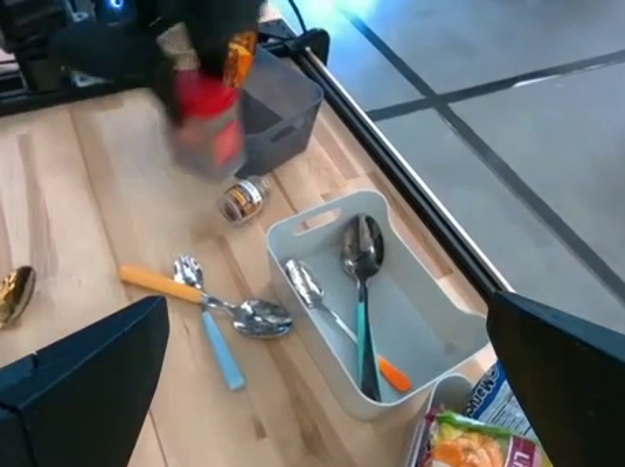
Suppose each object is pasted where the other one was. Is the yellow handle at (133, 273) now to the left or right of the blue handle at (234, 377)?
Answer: right
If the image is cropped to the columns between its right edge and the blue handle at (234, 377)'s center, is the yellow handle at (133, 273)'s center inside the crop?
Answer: no
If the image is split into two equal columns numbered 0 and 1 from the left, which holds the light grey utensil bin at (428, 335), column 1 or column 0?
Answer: column 1
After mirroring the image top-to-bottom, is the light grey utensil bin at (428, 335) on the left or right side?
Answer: right
